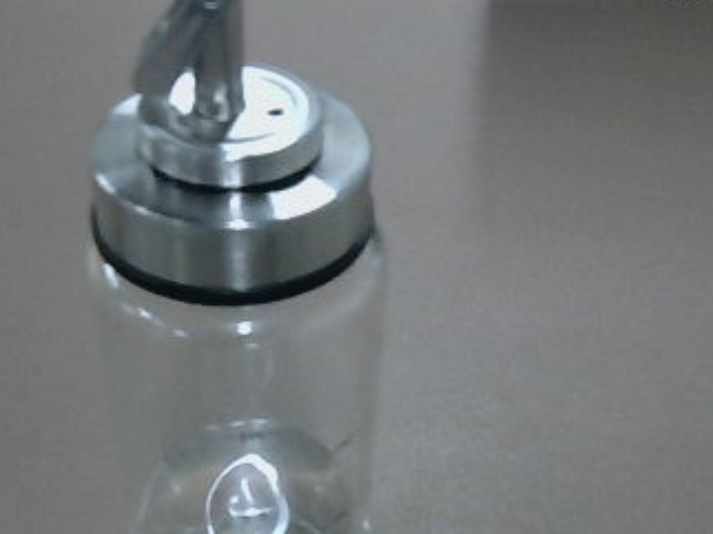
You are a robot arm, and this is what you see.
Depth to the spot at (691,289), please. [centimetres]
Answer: 42 centimetres.
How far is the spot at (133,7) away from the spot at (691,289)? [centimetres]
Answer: 34 centimetres.
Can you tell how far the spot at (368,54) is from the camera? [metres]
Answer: 0.55 metres.
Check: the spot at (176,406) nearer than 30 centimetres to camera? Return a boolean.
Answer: True
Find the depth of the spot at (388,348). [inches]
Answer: 15 inches.
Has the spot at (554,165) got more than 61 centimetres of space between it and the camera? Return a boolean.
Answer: False
